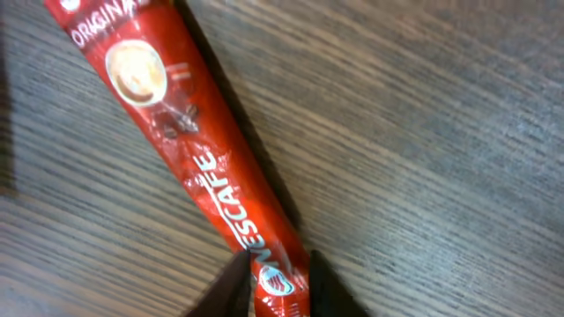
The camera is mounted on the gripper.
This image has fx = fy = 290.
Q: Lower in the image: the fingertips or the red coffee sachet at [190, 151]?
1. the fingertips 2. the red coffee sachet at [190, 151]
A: 1
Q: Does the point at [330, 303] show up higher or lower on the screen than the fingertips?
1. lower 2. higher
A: 1
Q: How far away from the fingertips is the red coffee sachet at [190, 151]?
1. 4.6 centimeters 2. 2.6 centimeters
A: 1
